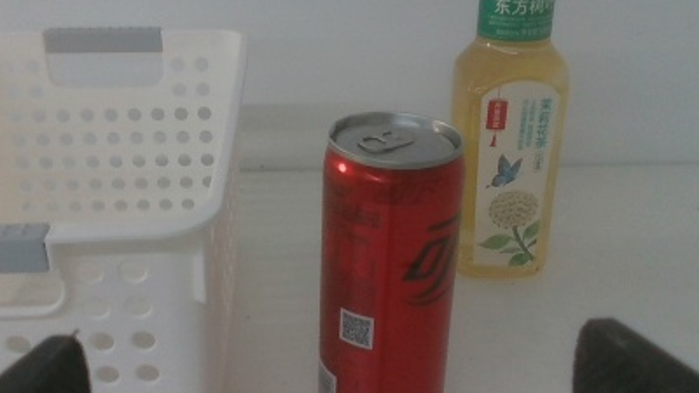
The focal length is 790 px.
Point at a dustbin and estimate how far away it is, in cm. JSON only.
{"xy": [142, 166], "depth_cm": 52.6}
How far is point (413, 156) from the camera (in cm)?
29.4
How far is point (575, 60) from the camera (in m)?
0.618
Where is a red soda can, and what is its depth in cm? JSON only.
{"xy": [387, 287], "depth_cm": 30.5}
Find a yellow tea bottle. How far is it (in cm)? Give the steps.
Location: (514, 112)
Edges: (453, 104), (565, 104)
Size in pixels = 565 - 453 = 112 px
Actual size ~ 6.0 cm
Depth = focal length * actual size / size in pixels = 790 * 6.0 / 112 = 42.3 cm
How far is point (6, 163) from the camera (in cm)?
52.0
